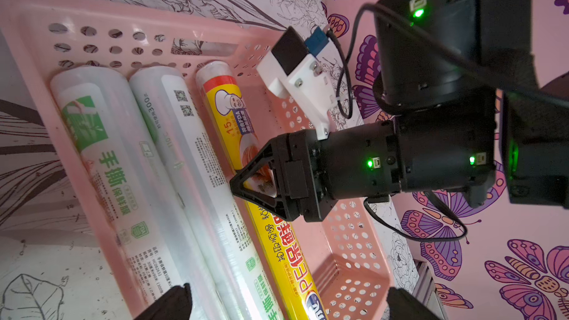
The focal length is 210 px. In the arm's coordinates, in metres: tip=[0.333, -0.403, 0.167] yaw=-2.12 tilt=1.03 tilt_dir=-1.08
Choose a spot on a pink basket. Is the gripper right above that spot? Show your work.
Pink basket: at (63, 32)
Spot straight below the gripper: (206, 284)
Offset right in the picture ~ -0.119 m
Offset up in the picture ~ 0.143 m
Picture right, in the arm's axes = (cos(yaw), sin(yaw)) = (cos(-2.12), sin(-2.12)) = (-0.522, -0.853)
Picture up, in the arm's axes = (-sin(yaw), cos(yaw)) = (0.853, -0.522)
Move = offset right * picture right + offset up * picture up = -0.119 * (-0.522, -0.853) + 0.143 * (0.853, -0.522) = (0.184, 0.027) m
Target = tip + move = (0.333, -0.403) + (0.184, 0.027) = (0.517, -0.376) m
Distance to move = sqrt(0.184**2 + 0.027**2) = 0.186 m
Lined up (within 0.02 m)? 0.186 >= 0.02, so no
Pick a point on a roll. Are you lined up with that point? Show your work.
Roll: at (178, 130)
Spot straight below the gripper: (206, 284)
Offset right in the picture ~ -0.043 m
Offset up in the picture ~ 0.116 m
Picture right, in the arm's axes = (cos(yaw), sin(yaw)) = (cos(-2.12), sin(-2.12)) = (-0.522, -0.853)
Picture up, in the arm's axes = (-sin(yaw), cos(yaw)) = (0.853, -0.522)
Move = offset right * picture right + offset up * picture up = -0.043 * (-0.522, -0.853) + 0.116 * (0.853, -0.522) = (0.121, -0.024) m
Target = tip + move = (0.333, -0.403) + (0.121, -0.024) = (0.454, -0.427) m
Distance to move = sqrt(0.121**2 + (-0.024)**2) = 0.123 m
Lined up (within 0.02 m)? 0.123 >= 0.02, so no
